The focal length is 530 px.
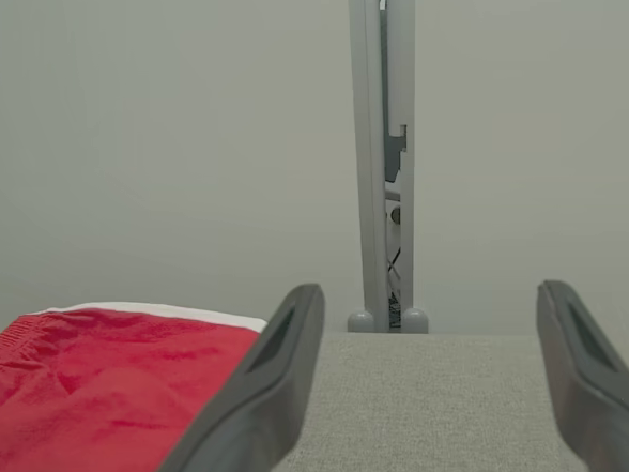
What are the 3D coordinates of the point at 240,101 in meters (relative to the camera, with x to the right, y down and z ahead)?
(-0.088, -0.165, 0.685)

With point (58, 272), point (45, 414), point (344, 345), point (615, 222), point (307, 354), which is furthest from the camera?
point (58, 272)

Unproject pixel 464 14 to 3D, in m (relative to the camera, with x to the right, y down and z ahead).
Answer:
(0.173, -0.259, 0.600)

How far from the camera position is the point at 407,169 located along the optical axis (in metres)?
0.67

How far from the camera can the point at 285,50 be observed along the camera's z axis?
656 mm

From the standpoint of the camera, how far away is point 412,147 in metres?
0.66

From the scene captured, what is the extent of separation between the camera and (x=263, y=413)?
8.4cm

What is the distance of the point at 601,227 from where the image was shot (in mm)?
618

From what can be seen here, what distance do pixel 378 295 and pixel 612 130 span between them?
0.37 metres

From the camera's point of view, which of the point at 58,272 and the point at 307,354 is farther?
the point at 58,272

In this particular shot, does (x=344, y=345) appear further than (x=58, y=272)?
No

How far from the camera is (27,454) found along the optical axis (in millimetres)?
286

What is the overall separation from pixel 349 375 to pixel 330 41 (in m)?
0.42

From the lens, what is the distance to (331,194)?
691mm

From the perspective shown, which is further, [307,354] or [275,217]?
[275,217]

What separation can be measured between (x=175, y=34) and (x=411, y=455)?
575 millimetres

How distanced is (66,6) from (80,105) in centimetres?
11.4

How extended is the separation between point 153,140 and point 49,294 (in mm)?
278

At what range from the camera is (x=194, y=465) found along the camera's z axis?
0.239ft

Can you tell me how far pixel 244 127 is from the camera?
2.272 feet

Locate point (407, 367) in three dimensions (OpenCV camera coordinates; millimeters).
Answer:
(68, 99, 388)

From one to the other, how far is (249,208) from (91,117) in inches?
8.78

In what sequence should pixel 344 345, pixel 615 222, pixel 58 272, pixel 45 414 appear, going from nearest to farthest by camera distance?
pixel 45 414, pixel 344 345, pixel 615 222, pixel 58 272
